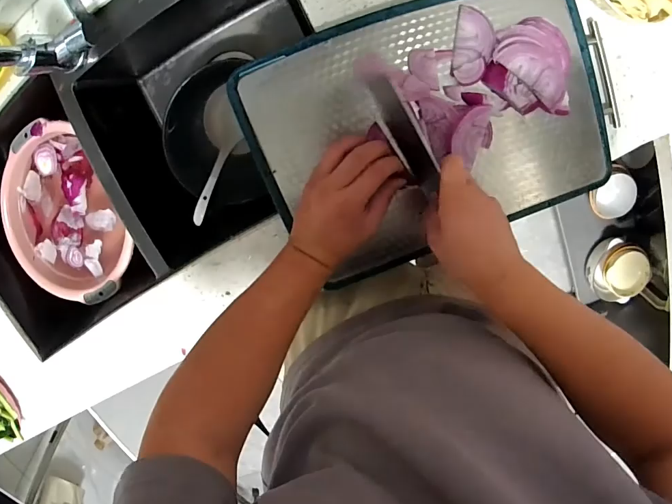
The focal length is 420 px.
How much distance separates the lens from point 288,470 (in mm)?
319

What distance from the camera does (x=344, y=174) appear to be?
0.397 metres

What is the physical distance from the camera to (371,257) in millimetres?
509

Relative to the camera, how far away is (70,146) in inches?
23.30

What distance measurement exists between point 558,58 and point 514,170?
1.049m

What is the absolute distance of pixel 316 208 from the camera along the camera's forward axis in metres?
0.411

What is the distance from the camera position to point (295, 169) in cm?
46.9

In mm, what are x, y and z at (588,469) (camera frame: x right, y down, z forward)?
(149, 135, 197)

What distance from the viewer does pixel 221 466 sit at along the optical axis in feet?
0.960

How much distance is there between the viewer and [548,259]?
1337 mm

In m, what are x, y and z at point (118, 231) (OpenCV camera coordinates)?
(-0.373, -0.038, 0.645)

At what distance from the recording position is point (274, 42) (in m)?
0.631

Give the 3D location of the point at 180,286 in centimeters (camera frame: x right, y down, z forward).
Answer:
(-21.6, 4.4, 54.8)

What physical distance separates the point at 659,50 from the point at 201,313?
74.1 centimetres

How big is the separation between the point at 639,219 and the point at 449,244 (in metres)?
1.156
